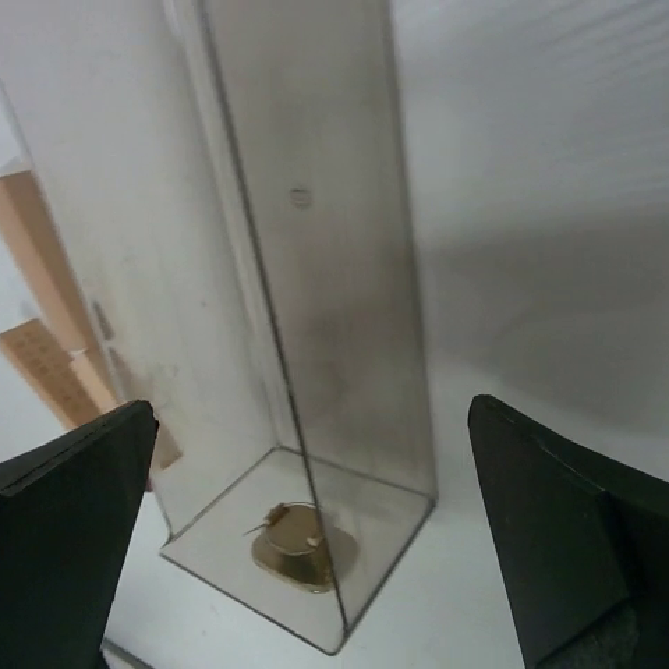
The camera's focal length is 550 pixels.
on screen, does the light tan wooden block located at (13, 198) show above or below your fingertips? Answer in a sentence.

The light tan wooden block located at (13, 198) appears above the fingertips in the camera image.

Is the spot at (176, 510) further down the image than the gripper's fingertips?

Yes.

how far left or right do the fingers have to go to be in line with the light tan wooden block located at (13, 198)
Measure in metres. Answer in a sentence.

To be in line with the light tan wooden block located at (13, 198), the fingertips should slide 0.149 metres left.

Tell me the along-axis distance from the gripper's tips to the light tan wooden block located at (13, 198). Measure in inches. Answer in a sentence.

Only counting the approach direction, the light tan wooden block located at (13, 198) is forward of the fingertip plane by 5.6 inches.

